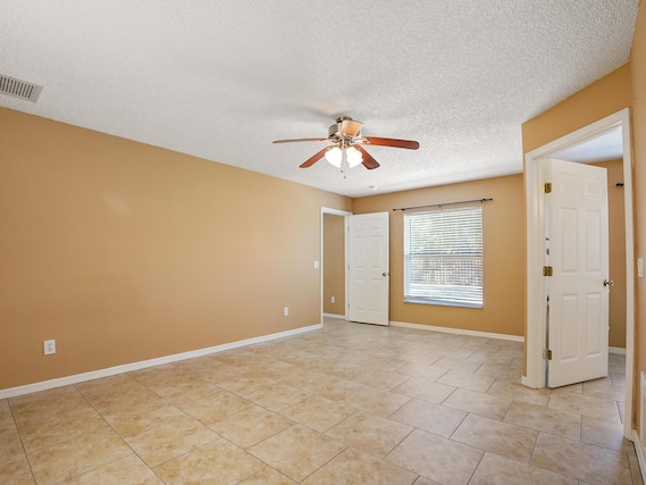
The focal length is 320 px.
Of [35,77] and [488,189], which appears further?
[488,189]

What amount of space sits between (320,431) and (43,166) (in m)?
3.40

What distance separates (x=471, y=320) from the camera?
513cm

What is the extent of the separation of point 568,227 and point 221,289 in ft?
13.1

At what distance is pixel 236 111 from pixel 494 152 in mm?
3017

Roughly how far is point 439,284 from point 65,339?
5136 millimetres

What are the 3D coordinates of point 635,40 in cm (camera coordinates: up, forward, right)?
(116, 183, 180)

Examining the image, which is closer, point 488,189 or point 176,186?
point 176,186

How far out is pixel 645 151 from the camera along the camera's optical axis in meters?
1.70

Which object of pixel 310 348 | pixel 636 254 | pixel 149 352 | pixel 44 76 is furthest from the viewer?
pixel 310 348

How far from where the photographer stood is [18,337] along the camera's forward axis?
2862 millimetres

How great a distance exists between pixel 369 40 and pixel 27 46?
2.12m

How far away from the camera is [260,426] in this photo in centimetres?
232

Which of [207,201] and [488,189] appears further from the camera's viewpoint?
[488,189]

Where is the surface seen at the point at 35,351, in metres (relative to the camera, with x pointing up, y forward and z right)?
(-0.99, 2.95, -2.60)

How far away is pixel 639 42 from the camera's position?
171 cm

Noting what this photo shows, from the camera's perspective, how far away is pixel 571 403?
8.64 feet

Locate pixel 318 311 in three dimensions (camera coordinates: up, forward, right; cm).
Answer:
(-124, 574, -8)

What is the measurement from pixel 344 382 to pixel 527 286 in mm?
1964

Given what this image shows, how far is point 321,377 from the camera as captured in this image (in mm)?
3291

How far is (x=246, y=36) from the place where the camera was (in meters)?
1.92

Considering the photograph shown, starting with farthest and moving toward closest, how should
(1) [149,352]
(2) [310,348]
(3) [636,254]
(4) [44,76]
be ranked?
(2) [310,348]
(1) [149,352]
(4) [44,76]
(3) [636,254]

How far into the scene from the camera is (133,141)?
3.62 meters
